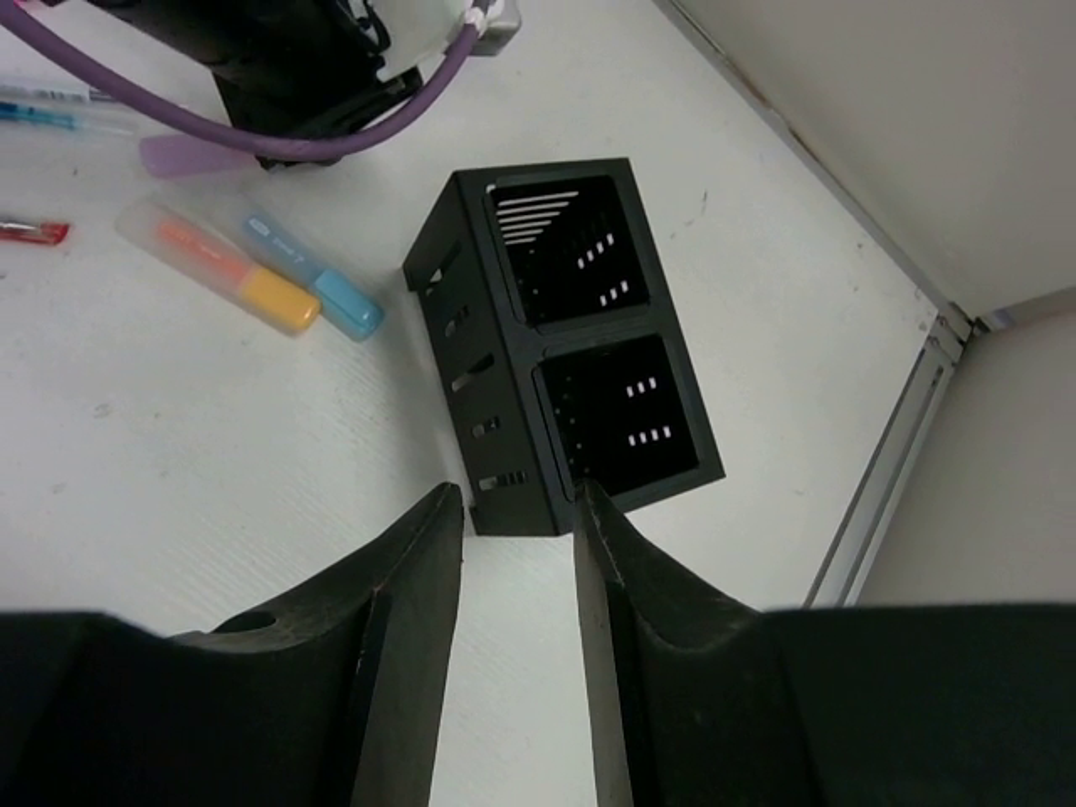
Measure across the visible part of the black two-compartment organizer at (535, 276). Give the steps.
Physical size ~ 14.6 cm
Edge pixels: (440, 372), (673, 306)
Size in pixels = sqrt((673 - 440)**2 + (372 - 306)**2) = 242 px
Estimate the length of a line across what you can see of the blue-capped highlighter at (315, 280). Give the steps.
Physical size ~ 12.3 cm
Edge pixels: (220, 200), (375, 330)
Size in pixels = sqrt((375 - 220)**2 + (330 - 200)**2) = 202 px
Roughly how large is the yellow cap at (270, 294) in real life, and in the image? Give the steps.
Physical size ~ 4.4 cm
Edge pixels: (246, 279), (311, 321)
Size in pixels = sqrt((311 - 246)**2 + (321 - 279)**2) = 77 px
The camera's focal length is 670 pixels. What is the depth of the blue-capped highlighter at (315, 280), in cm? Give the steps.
Distance = focal length * physical size / size in pixels = 670 * 12.3 / 202 = 40.8 cm
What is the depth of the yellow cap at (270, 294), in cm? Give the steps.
Distance = focal length * physical size / size in pixels = 670 * 4.4 / 77 = 38.3 cm
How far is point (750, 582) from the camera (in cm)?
51.3
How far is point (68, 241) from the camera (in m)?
0.371
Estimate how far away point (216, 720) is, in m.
0.045
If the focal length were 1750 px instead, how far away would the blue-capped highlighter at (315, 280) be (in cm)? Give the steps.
Distance = focal length * physical size / size in pixels = 1750 * 12.3 / 202 = 106.6 cm
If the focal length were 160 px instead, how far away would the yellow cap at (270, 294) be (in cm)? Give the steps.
Distance = focal length * physical size / size in pixels = 160 * 4.4 / 77 = 9.1 cm
